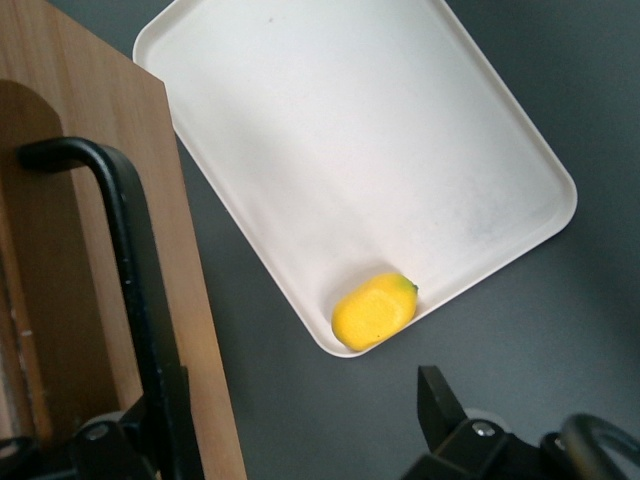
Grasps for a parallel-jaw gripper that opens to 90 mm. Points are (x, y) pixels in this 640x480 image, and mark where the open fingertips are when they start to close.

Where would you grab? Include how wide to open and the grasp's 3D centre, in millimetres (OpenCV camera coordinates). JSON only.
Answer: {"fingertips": [[353, 273], [396, 337]], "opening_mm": 71, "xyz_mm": [46, 61, 357]}

